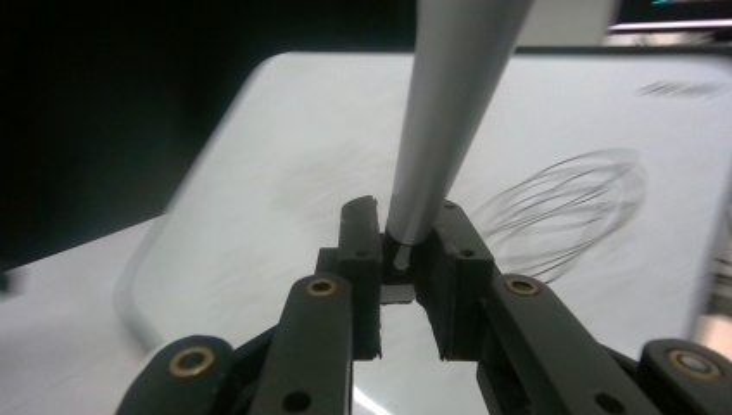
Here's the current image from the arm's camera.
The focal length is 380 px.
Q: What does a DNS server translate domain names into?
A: IP addresses
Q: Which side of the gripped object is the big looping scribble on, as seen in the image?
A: the right side
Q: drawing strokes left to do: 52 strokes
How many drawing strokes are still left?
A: There are 52 strokes left to do.
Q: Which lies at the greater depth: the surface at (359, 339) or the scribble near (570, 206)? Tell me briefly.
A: The scribble near (570, 206) is farther.
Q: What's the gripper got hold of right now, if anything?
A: a pale grey, marker-like cylinder
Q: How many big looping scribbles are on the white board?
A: one
